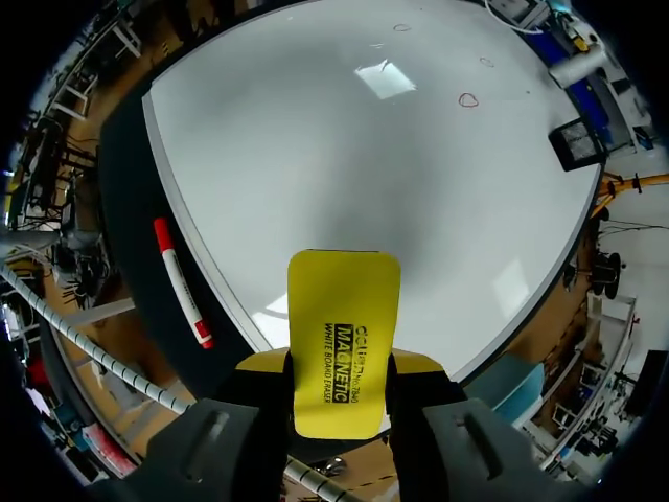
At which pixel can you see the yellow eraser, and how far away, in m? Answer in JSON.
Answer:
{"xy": [344, 307], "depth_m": 0.086}

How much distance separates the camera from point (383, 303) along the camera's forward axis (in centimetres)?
8.6

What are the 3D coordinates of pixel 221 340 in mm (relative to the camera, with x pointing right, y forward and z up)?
(-120, 187, -85)

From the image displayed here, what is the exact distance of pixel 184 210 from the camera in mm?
175

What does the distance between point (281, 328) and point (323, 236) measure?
0.295ft

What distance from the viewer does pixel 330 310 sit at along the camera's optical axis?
0.282ft

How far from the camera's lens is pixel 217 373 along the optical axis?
0.188 meters

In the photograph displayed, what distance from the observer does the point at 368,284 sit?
0.283 feet

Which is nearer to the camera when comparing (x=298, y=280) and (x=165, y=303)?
(x=298, y=280)

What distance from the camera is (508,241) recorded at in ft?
0.648

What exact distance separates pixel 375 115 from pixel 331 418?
0.244 m

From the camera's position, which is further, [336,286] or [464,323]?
[464,323]

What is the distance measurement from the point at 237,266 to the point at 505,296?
286mm

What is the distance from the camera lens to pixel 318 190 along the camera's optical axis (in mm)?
184

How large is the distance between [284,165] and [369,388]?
0.181 m

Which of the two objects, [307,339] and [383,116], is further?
[383,116]

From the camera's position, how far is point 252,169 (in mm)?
179

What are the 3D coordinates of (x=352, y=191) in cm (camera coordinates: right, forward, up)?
(1.1, 18.5, 5.6)
